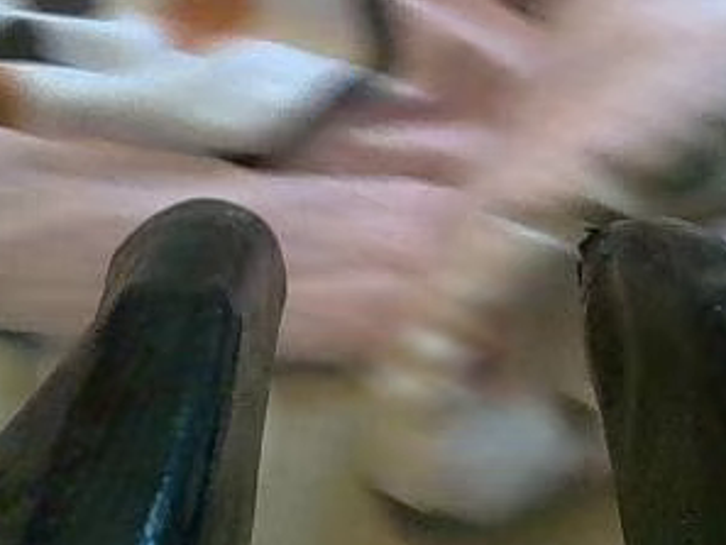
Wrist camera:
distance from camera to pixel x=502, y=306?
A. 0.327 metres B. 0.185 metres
B
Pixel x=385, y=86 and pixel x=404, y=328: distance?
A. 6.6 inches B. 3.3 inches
B
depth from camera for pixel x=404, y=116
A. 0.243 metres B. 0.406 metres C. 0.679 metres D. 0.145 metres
A
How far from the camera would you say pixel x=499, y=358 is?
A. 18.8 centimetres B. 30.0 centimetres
A
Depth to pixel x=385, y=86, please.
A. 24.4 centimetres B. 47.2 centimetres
A
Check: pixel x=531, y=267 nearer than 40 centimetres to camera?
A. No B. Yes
B
